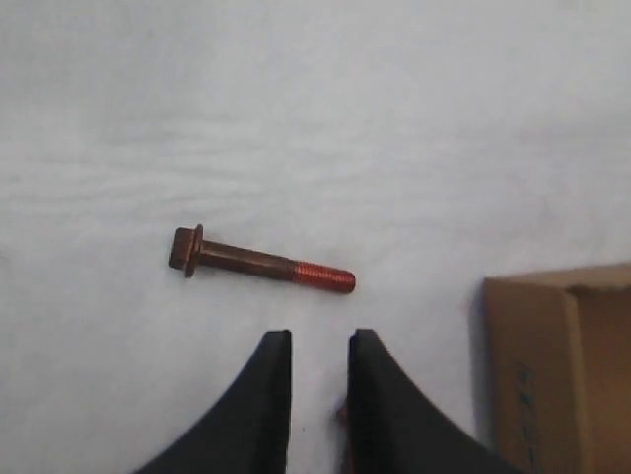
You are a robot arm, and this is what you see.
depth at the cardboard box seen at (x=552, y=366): 18.2 cm
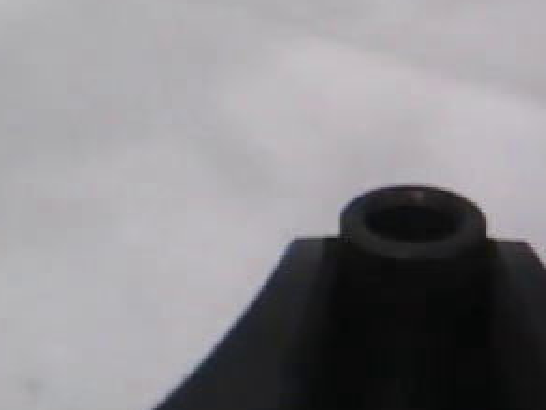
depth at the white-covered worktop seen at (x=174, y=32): 46.2 cm
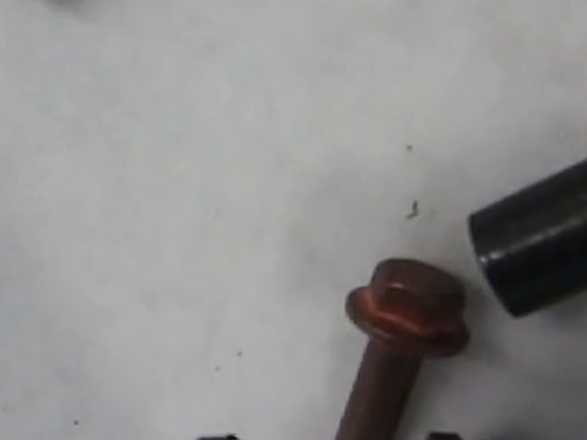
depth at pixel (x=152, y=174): 15.2 cm
